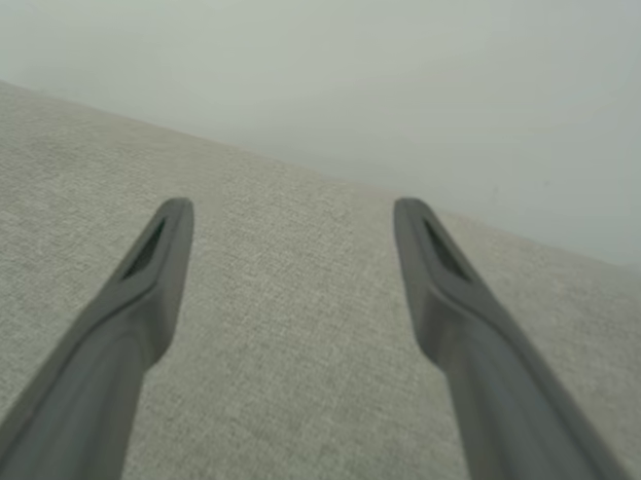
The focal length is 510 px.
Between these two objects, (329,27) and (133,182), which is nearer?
(133,182)

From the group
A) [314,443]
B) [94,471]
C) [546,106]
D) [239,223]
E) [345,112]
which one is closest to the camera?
[94,471]

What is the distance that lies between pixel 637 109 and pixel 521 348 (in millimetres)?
427

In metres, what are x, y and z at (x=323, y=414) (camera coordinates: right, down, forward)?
(0.001, 0.054, 0.164)

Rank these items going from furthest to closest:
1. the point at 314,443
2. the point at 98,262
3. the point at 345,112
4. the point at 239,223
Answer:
the point at 345,112, the point at 239,223, the point at 98,262, the point at 314,443

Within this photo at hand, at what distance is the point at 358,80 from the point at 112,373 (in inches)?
18.04

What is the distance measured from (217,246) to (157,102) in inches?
17.33

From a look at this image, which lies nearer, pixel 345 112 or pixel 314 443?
pixel 314 443

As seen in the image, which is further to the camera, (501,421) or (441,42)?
(441,42)

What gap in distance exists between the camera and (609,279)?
0.276 meters

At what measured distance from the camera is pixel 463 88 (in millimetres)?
456

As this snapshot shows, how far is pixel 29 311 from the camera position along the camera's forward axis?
17.9cm

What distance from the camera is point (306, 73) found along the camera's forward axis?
0.509 metres

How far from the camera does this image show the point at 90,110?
390 mm

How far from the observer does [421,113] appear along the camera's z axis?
1.581 feet

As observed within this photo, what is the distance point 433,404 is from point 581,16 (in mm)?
365

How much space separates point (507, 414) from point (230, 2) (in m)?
0.532

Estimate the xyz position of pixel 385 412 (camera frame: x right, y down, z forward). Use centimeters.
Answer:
(2.0, 5.5, 16.9)

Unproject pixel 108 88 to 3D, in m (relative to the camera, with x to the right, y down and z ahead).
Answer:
(-0.282, -0.201, 0.628)

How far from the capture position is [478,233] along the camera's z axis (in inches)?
11.85

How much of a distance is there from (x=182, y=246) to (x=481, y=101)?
41.6cm

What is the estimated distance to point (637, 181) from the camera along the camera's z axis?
1.431 ft

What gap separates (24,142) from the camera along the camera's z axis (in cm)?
30.6
